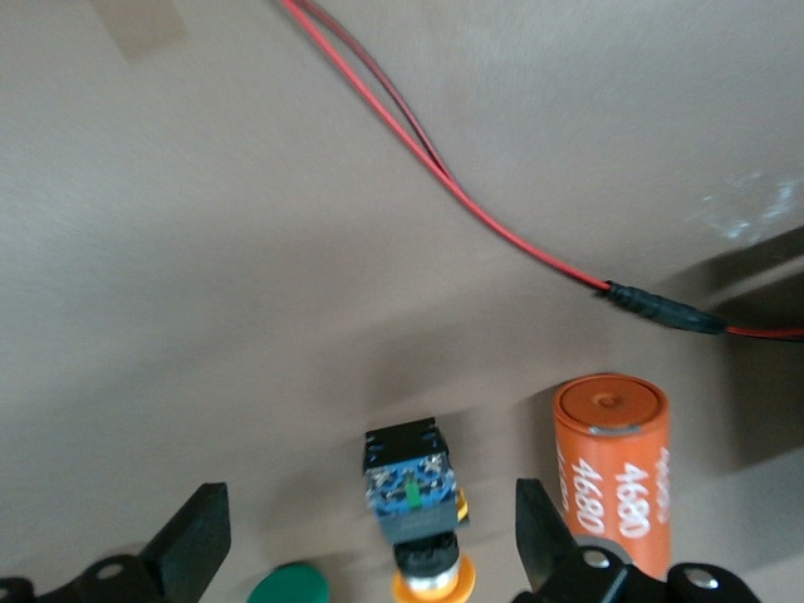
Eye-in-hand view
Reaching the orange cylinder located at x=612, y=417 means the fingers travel 9 cm right, 2 cm up and 3 cm forward.
